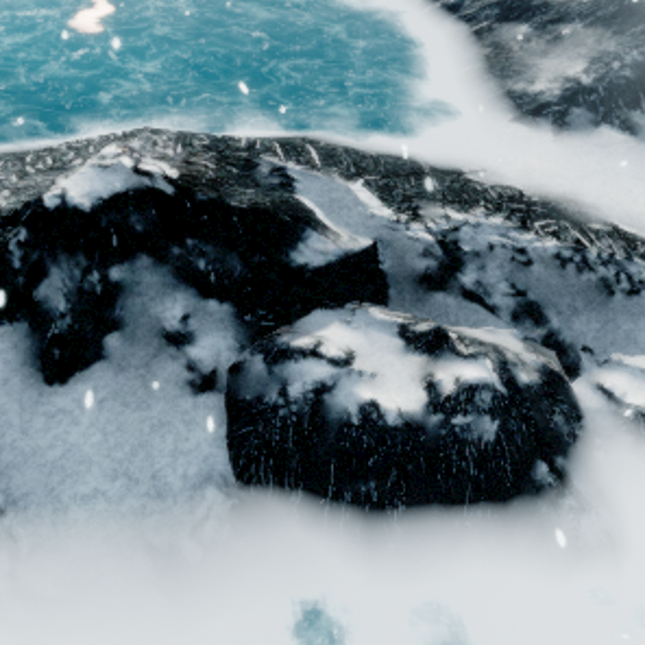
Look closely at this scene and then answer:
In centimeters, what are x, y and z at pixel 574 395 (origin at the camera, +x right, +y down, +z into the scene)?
(159, 51, 473)

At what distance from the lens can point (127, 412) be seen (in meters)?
3.85

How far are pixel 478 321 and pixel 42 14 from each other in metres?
7.11

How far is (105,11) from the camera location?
904 centimetres

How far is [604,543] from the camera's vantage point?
4075mm

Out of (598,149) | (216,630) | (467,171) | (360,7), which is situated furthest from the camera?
(360,7)

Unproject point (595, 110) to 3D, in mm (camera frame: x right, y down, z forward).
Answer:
(2614, -2021, 7554)

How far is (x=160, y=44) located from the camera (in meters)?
8.53

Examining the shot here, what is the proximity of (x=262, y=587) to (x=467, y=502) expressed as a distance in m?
1.26

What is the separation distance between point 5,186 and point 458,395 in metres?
3.23

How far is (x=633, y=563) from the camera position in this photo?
13.5ft

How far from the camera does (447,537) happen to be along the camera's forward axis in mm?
3934

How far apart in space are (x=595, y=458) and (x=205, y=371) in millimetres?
2477

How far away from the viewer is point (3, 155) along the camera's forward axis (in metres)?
5.86

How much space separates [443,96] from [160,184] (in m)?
4.34

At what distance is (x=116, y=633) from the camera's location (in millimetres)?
3335

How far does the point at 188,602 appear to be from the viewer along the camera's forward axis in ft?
11.4

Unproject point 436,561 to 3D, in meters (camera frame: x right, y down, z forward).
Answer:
(0.62, 1.35, 3.88)

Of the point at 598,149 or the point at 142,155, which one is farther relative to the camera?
the point at 598,149

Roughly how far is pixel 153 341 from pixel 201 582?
1.44 m

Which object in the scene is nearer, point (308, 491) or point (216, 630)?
point (216, 630)

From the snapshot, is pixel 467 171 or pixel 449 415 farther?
pixel 467 171

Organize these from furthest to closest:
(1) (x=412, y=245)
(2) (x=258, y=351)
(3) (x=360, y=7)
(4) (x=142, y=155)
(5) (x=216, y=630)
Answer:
(3) (x=360, y=7) → (1) (x=412, y=245) → (4) (x=142, y=155) → (2) (x=258, y=351) → (5) (x=216, y=630)
